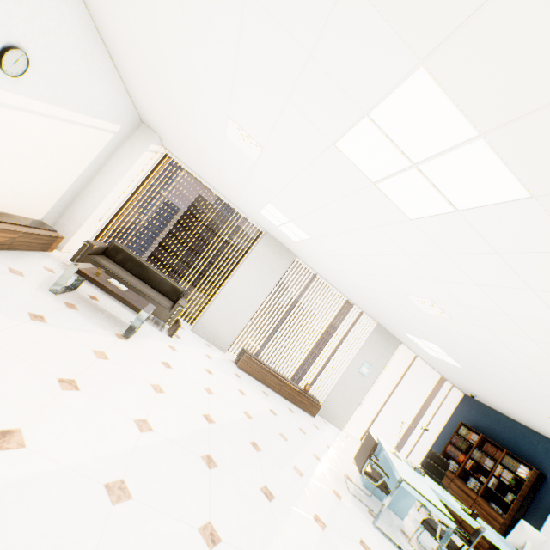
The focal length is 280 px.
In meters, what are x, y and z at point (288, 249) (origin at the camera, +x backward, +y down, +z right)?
(-6.95, -0.64, 0.34)

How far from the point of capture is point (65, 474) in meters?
1.72

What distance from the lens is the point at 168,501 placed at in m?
2.03

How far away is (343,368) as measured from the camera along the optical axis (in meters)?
7.65

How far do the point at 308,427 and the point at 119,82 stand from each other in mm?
7141

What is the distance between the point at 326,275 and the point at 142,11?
217 inches

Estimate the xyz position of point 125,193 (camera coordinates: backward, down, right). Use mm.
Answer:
(-6164, -1820, -3342)

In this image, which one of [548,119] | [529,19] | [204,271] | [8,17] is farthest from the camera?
[204,271]

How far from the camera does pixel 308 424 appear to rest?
239 inches

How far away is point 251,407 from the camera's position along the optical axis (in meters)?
4.73

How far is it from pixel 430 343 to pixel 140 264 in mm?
6298

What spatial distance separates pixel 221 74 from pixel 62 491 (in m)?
3.30

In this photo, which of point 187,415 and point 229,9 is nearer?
point 229,9

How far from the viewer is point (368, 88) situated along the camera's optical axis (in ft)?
5.46

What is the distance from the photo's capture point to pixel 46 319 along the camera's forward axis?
10.0ft

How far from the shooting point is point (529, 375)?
12.8 feet

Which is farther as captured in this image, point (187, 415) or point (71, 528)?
point (187, 415)

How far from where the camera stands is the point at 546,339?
2.80 metres

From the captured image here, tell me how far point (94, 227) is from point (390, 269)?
5958 millimetres

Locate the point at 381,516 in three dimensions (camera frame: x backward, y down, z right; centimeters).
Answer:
(-431, 379, 168)

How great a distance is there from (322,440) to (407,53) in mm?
6325

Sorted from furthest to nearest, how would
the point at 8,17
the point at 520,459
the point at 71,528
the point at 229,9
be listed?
the point at 520,459
the point at 8,17
the point at 229,9
the point at 71,528

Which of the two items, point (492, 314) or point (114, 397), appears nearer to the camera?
point (114, 397)
